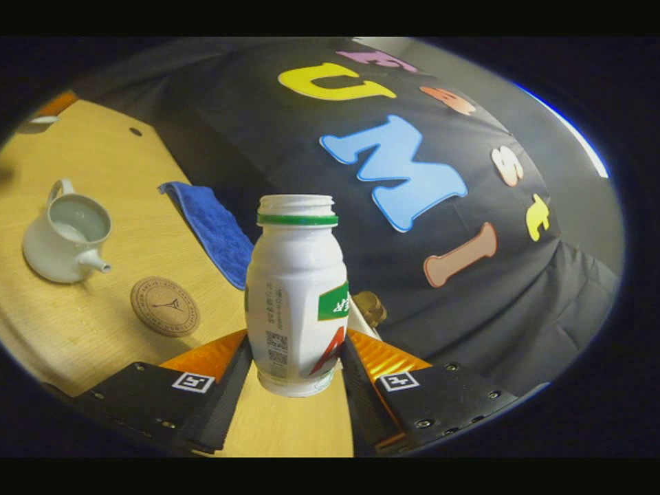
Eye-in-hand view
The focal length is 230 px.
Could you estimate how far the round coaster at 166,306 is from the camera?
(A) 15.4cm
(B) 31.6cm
A
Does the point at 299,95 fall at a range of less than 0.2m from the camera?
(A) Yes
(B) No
B
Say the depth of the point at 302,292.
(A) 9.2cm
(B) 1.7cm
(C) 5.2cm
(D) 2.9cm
A
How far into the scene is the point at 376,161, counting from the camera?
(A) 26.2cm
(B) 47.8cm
B
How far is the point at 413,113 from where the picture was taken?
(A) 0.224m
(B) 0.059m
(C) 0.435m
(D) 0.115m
C
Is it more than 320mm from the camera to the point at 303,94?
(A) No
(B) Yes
B
